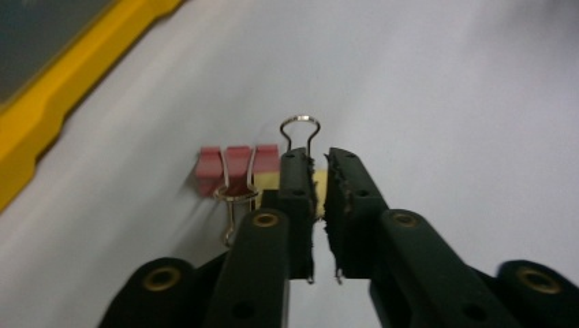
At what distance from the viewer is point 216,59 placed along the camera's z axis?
0.183 meters

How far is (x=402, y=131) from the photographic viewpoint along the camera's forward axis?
181 mm

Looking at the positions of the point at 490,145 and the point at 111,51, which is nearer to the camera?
the point at 111,51

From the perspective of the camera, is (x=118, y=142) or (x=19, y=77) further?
(x=118, y=142)

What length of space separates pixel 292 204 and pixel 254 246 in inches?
0.73

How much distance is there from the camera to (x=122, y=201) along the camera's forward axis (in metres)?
0.152

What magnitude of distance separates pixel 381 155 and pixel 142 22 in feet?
0.519

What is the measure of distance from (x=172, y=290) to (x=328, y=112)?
14.4cm

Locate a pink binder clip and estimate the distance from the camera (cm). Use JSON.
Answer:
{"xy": [236, 170], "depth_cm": 14.3}

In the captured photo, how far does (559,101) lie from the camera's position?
0.200 meters

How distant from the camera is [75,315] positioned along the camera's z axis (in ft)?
0.442

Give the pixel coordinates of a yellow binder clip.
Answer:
[318, 183]

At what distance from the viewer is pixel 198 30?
0.617 ft

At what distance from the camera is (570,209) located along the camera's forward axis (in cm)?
17.7

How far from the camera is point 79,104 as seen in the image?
0.541 ft

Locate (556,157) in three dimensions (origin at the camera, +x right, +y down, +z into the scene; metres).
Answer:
(0.170, -0.004, 0.187)

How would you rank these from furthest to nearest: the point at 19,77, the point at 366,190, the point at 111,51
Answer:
the point at 111,51
the point at 19,77
the point at 366,190

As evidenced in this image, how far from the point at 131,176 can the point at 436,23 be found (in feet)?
0.733

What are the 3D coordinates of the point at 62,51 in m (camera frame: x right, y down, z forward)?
(-0.112, -0.056, 0.145)
